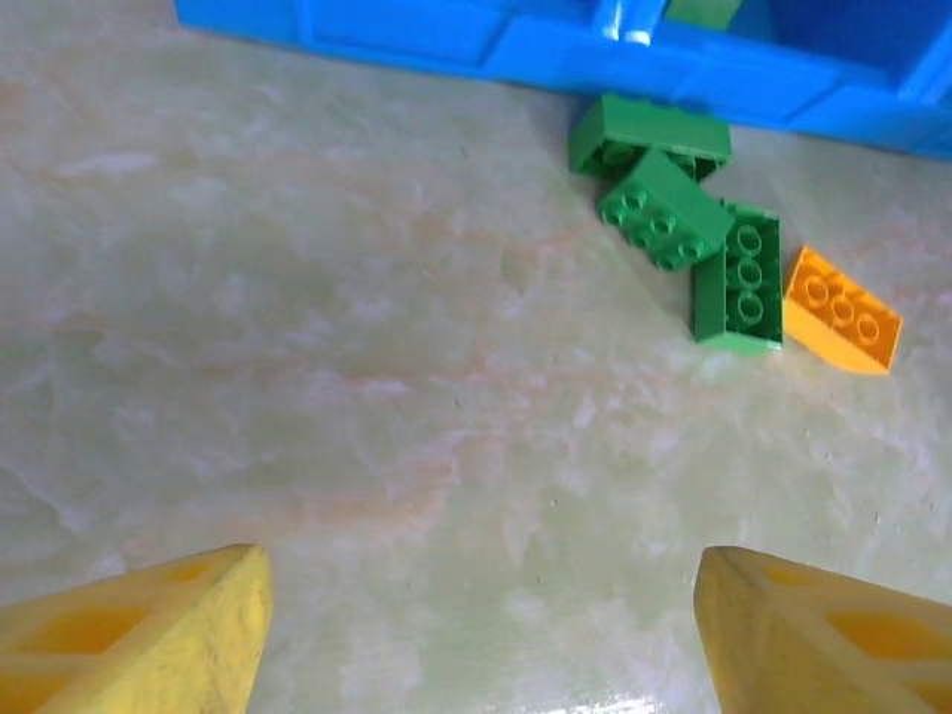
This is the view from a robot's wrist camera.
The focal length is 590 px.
Q1. Seen through the back of a slide of this image, which side holds the orange lego at pixel x=835, y=319, right or left?
A1. left

Q2. If grasping right here misses the orange lego at pixel x=835, y=319, was the gripper too far to the left or right in the camera view?
A2. left

